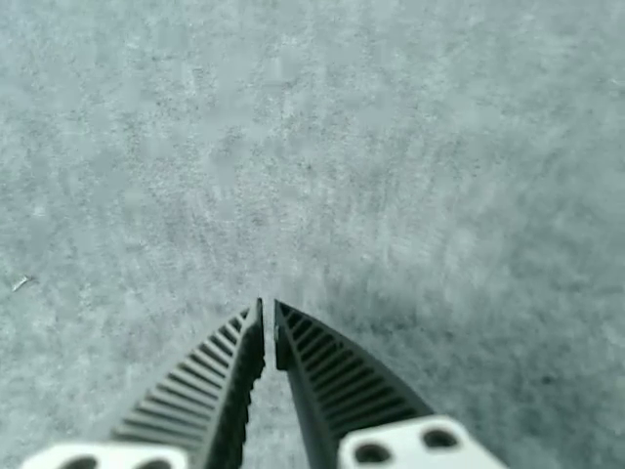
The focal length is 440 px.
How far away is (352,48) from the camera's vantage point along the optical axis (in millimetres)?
191

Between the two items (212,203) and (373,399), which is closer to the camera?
(373,399)

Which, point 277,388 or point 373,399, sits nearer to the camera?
point 373,399

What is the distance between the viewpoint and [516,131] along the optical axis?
17.4cm

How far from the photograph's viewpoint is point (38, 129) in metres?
0.197

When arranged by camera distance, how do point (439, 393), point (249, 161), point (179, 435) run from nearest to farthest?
point (179, 435), point (439, 393), point (249, 161)

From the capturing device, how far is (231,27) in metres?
0.202

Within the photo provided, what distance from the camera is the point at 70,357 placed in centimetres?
16.3

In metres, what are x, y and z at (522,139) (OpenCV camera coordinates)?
(0.085, -0.035, 0.173)

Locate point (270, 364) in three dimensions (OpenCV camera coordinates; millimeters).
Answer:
(-11, 47, 155)

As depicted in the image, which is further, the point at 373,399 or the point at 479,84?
the point at 479,84

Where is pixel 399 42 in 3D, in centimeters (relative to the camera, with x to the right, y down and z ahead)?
(4.1, -8.0, 18.9)

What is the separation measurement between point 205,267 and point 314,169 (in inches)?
2.29

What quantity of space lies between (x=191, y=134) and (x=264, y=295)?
7.7 centimetres

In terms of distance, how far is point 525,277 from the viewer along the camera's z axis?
0.160 m

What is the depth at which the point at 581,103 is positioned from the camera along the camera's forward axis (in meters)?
0.170

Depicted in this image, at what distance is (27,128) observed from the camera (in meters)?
0.197

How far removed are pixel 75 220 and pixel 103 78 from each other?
67 mm

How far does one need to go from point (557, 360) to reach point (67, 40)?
0.246 meters

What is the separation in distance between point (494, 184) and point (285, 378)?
4.19 inches

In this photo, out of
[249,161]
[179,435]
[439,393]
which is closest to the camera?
[179,435]

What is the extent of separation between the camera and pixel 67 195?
185mm

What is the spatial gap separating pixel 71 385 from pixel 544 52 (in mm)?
219
